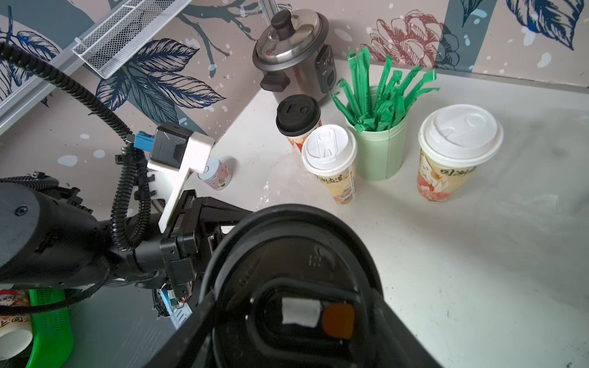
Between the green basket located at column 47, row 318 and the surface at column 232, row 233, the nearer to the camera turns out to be the surface at column 232, row 233.
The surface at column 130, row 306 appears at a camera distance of 54.0 cm.
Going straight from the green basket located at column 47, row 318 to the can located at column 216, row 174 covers 53.1 cm.
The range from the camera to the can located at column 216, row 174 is 57.3 cm.
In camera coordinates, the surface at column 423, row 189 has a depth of 37.9 cm.
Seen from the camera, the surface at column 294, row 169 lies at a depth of 55.6 cm.
